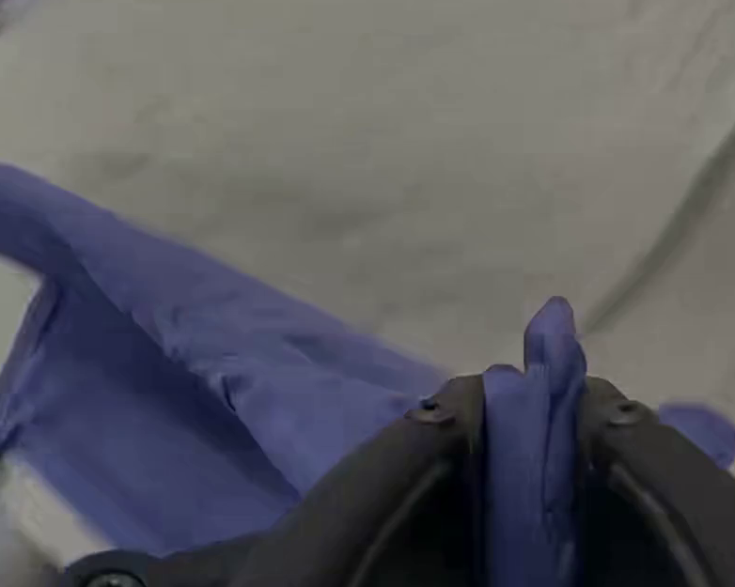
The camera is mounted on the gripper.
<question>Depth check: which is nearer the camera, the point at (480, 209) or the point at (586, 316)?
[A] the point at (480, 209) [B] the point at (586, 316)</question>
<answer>[B] the point at (586, 316)</answer>
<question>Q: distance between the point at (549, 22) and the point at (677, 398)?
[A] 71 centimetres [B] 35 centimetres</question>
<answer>[B] 35 centimetres</answer>
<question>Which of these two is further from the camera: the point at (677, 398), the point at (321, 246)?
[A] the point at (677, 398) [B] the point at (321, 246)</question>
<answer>[B] the point at (321, 246)</answer>
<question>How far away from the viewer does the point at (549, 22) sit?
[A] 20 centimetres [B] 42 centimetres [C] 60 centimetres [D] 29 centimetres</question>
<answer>[B] 42 centimetres</answer>
